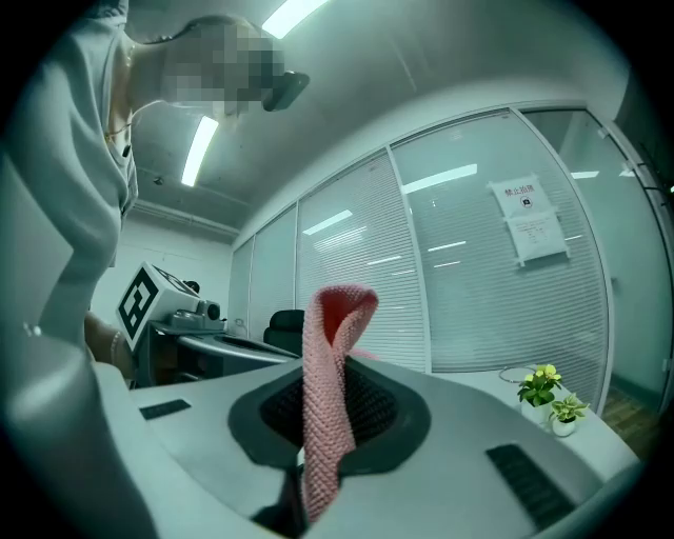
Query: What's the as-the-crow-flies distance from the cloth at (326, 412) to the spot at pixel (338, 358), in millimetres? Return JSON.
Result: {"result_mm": 31}
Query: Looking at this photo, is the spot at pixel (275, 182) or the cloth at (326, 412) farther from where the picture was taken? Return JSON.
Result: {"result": "spot at pixel (275, 182)"}
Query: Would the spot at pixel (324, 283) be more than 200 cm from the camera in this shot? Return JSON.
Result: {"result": false}
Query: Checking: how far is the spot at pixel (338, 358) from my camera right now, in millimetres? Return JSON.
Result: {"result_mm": 89}
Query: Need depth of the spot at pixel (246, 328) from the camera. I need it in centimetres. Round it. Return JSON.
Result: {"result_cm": 194}
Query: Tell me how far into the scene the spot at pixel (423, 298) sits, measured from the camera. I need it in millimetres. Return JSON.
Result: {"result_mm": 774}
